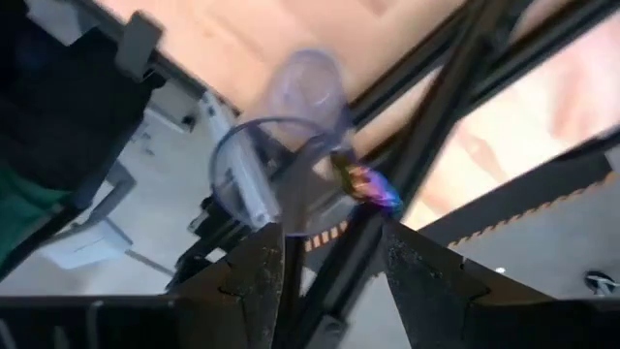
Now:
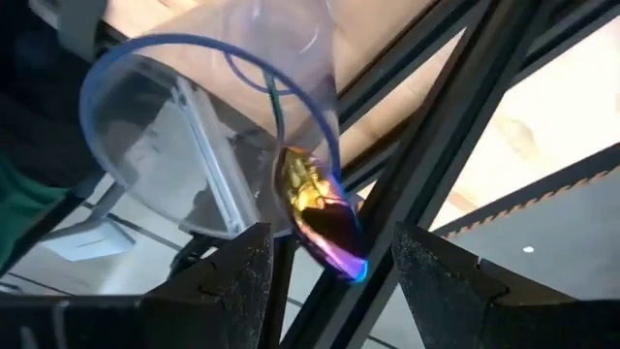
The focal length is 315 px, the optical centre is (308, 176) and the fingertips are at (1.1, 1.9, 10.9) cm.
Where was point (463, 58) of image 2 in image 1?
[434, 92]
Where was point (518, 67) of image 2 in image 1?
[469, 101]
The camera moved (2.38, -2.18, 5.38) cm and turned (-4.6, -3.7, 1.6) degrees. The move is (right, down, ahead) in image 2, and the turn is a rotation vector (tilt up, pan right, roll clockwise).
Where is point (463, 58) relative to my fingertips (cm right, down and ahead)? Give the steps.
Match in image 1: (434, 92)
Lens distortion: small
Corrected for the turn = (434, 92) rotated by (4.6, 3.7, -1.6) degrees = (459, 57)
Disparity in x = 459 − 463 = -4 px, too small to triangulate
Estimated depth ≈ 12.8 cm
Right of the camera = (x − centre x) × depth / focal length = (463 − 308) × 12.8 / 315 = 6.3 cm
Down from the camera = (y − centre y) × depth / focal length = (58 − 176) × 12.8 / 315 = -4.8 cm
From the fingertips = (right, down, depth) − fingertips = (6.3, -4.8, 12.8) − (1.1, 1.9, 10.9) = (5.2, -6.7, 1.9) cm
Between the fingers? no
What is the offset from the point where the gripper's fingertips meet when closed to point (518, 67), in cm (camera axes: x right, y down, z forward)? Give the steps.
Match in image 1: (469, 101)
Lens distortion: small
Corrected for the turn = (469, 101) rotated by (4.6, 3.7, -1.6) degrees = (497, 65)
Disparity in x = 497 − 518 = -21 px
Pixels from centre = 497 − 308 = 189 px
Depth = (focal length × move right − pixels from centre × move ahead) / disparity = (315 × 2.38 − 189 × 5.38) / (-21) = (749.7 − 1016.82) / (-21) = -267.12 / (-21) = 12.7 cm
Right of the camera = (x − centre x) × depth / focal length = (518 − 308) × 12.7 / 315 = 8.5 cm
Down from the camera = (y − centre y) × depth / focal length = (67 − 176) × 12.7 / 315 = -4.4 cm
From the fingertips = (right, down, depth) − fingertips = (8.5, -4.4, 12.7) − (1.1, 1.9, 10.9) = (7.4, -6.3, 1.8) cm
Between the fingers? no
